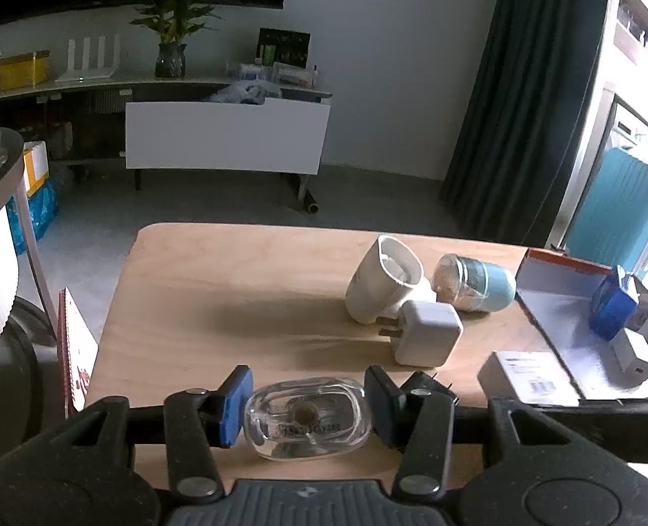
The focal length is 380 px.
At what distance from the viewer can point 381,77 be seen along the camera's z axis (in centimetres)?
141.5

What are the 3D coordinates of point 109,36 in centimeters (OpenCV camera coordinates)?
(-76.9, -85.2, 103.0)

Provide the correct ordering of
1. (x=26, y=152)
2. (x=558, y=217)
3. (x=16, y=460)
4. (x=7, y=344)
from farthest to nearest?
(x=558, y=217) > (x=26, y=152) > (x=7, y=344) > (x=16, y=460)

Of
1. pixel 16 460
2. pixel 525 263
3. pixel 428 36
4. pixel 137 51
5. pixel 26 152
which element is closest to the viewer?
pixel 16 460

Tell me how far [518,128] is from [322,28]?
0.821m

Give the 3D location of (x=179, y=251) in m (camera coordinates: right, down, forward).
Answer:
(-0.128, -0.012, 0.317)

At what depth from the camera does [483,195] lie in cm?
139.1

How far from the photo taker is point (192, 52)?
119.1 cm

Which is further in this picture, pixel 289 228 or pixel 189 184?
pixel 189 184

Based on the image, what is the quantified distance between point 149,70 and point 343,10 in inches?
29.92

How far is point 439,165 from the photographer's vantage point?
67.06 inches

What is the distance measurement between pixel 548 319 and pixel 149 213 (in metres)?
1.144

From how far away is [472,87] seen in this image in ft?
4.859

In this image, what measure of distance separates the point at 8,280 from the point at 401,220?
1.285 metres

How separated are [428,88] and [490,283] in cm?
143.4

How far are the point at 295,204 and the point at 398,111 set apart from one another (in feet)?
2.094

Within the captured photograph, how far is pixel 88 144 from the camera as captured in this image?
1.155 meters

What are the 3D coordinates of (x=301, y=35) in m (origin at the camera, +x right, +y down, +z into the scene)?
(-0.076, -0.846, 1.212)

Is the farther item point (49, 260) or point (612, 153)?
point (612, 153)

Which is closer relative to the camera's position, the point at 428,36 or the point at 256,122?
the point at 256,122

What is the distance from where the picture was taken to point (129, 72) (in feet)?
3.671

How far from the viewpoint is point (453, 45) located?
1353 millimetres

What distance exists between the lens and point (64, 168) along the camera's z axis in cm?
110.9
